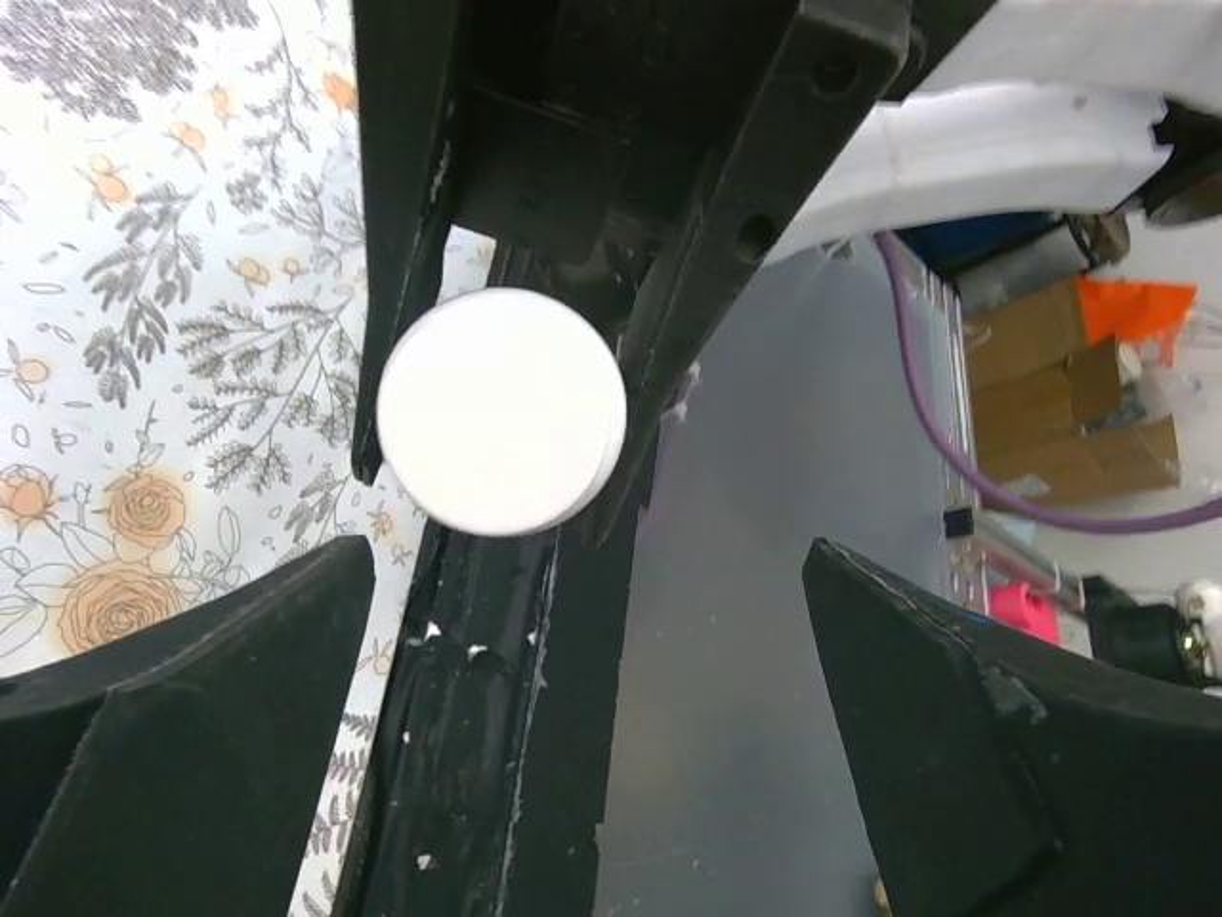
Which is the more distant of the round white cap @ 503,405 and the leaf @ 226,524?
Answer: The leaf is deeper.
What's the round white cap @ 503,405's width? Round it.
Answer: Around 4 cm across.
